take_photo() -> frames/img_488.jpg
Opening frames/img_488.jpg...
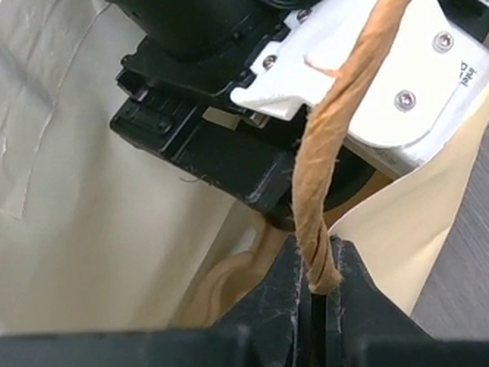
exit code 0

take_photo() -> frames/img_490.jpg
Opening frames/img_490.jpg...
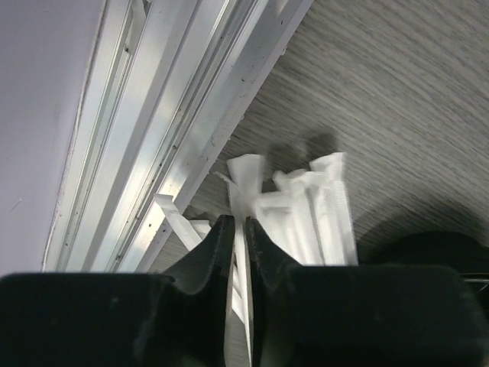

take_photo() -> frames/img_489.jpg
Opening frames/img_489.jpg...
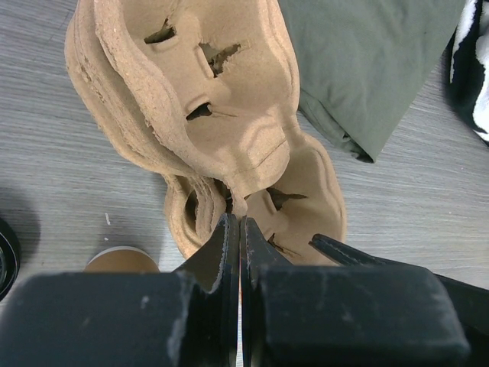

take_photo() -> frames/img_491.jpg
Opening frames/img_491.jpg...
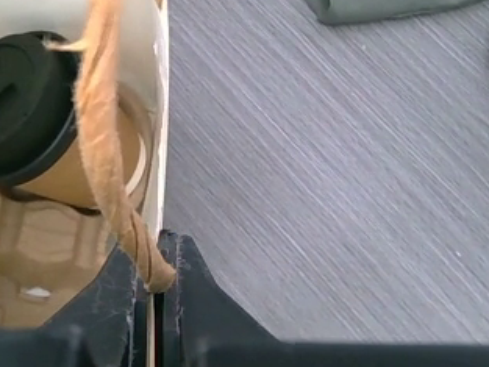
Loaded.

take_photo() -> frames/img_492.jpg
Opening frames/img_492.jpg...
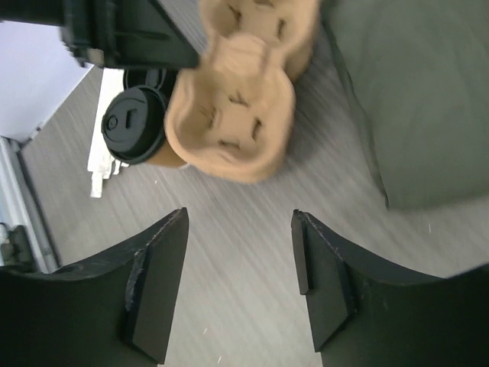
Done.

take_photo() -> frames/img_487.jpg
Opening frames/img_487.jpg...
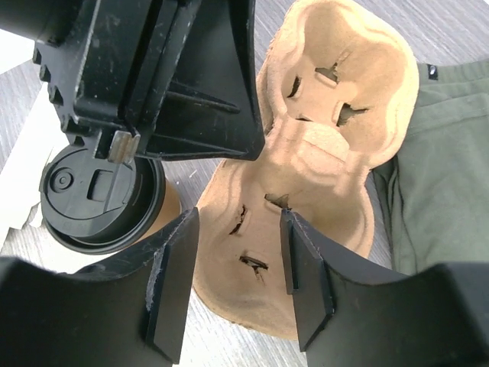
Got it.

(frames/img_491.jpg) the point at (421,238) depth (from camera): 0.450 m.
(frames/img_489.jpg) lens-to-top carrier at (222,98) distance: 0.185 m.
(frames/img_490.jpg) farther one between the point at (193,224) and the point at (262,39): The point at (193,224).
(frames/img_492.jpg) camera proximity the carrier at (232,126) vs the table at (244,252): The carrier.
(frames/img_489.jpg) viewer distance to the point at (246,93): 0.184 m.
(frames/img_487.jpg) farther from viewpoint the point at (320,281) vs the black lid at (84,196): The black lid at (84,196).
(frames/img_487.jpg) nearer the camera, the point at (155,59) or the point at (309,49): The point at (155,59).
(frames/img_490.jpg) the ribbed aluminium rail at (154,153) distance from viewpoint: 0.147 m.
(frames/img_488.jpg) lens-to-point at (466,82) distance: 0.147 m.
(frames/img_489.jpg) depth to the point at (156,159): 0.143 m.
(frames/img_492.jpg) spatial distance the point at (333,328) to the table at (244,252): 0.266 m.
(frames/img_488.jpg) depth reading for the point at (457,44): 0.147 m.
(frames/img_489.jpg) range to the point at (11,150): 0.210 m.
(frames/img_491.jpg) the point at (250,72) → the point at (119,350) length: 0.412 m.
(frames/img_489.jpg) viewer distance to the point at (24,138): 0.212 m.
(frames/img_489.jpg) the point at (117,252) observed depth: 0.240 m.
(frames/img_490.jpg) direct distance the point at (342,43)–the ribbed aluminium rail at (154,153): 0.096 m.
